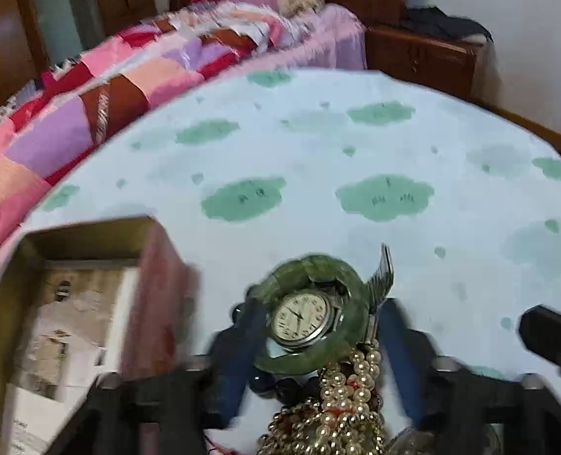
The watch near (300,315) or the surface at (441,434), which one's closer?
The nearer one is the surface at (441,434).

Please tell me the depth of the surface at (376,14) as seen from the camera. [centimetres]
The camera is 113.8 cm from the surface at (376,14).

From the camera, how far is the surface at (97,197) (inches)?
The surface at (97,197) sits about 10.4 in away.

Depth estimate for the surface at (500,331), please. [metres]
Close to 0.123 m.

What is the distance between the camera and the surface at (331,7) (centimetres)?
Close to 117.6 cm.

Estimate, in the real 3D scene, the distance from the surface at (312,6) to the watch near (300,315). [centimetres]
Looks like 148.2 cm.

